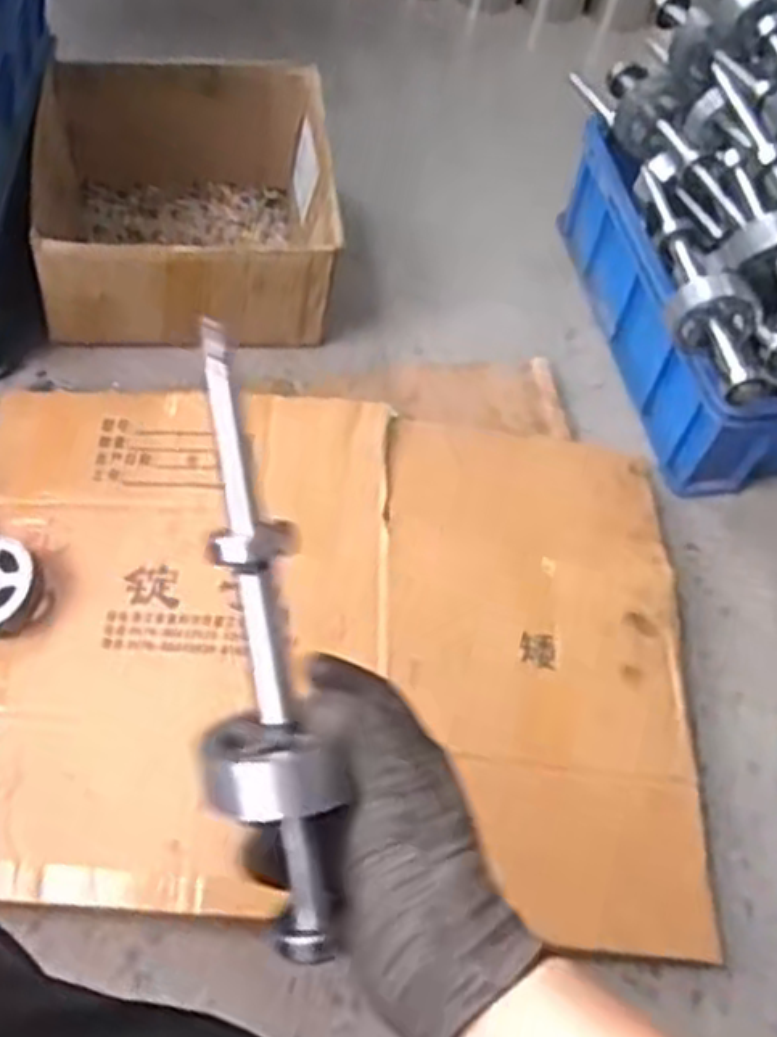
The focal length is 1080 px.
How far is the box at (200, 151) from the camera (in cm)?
117.5
